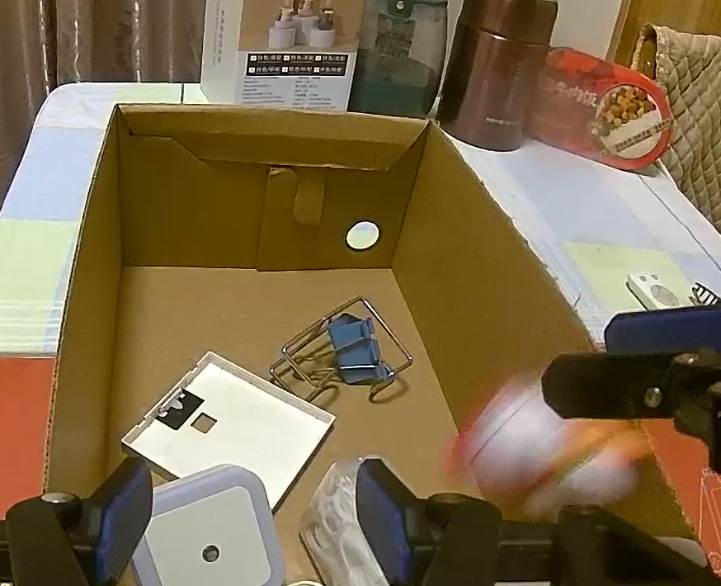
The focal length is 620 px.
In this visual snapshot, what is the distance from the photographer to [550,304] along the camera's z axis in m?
0.28

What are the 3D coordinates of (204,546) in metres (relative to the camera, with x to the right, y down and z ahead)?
(-0.063, 0.106, 0.236)

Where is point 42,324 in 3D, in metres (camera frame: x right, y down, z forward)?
(-0.209, 0.020, 0.370)

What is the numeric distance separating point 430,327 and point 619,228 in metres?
0.34

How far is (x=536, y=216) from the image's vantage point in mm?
616

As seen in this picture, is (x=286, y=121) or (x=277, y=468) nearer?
(x=277, y=468)

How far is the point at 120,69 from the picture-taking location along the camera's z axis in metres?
1.38

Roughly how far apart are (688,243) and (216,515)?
24.72 inches

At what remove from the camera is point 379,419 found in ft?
1.21

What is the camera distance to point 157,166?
0.38 m

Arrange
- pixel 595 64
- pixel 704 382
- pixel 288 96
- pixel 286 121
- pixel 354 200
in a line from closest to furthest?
pixel 704 382 → pixel 286 121 → pixel 354 200 → pixel 288 96 → pixel 595 64

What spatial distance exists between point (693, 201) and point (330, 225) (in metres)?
0.79

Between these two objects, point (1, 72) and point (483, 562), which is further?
point (1, 72)

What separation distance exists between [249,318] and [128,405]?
0.359 ft

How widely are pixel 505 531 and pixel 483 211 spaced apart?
0.880 feet

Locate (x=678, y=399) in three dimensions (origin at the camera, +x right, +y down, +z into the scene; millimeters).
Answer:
(84, 26, 143)

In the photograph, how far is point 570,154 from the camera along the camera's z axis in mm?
764

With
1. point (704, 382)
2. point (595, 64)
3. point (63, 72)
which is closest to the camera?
point (704, 382)

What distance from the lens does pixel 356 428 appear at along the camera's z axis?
360 millimetres

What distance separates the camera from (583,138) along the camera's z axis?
0.76 meters

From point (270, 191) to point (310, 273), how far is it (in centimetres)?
7.7

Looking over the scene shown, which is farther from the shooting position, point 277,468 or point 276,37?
point 276,37

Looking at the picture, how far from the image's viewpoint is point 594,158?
2.503ft
